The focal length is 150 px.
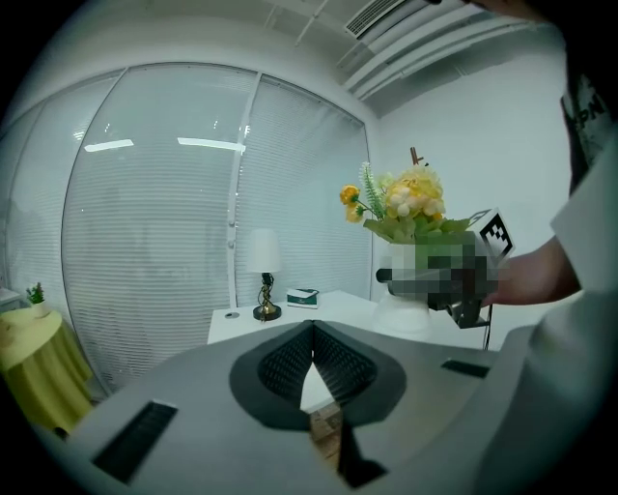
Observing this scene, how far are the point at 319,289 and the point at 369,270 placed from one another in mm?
511

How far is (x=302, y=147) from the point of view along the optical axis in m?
0.863

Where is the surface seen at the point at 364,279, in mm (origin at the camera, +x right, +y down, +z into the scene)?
(449, 265, 1142)

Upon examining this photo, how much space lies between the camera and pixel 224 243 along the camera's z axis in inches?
25.93

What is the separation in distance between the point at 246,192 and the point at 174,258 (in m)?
0.489

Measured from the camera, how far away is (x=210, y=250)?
2.060 feet

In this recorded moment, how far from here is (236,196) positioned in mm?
681

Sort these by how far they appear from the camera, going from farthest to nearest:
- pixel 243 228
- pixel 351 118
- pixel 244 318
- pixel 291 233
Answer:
pixel 351 118 > pixel 291 233 > pixel 243 228 > pixel 244 318

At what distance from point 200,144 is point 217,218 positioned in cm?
42.7

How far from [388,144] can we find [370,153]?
0.346 meters

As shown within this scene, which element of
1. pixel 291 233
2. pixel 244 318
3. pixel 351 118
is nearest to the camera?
pixel 244 318

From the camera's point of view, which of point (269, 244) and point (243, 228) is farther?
point (243, 228)

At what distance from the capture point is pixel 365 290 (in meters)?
1.149

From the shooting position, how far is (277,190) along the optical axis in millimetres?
791

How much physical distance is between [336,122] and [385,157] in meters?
0.654

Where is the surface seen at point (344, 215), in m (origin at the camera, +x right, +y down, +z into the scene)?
(0.249, -0.237, 1.027)

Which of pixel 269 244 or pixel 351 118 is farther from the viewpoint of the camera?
pixel 351 118

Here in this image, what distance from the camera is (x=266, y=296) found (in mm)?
606

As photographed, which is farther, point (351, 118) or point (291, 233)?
point (351, 118)

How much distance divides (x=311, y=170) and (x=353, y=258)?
698 mm

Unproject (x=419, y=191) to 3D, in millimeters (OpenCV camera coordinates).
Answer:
(131, -67, 144)

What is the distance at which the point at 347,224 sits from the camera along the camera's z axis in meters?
1.041

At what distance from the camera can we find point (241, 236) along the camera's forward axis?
27.56 inches
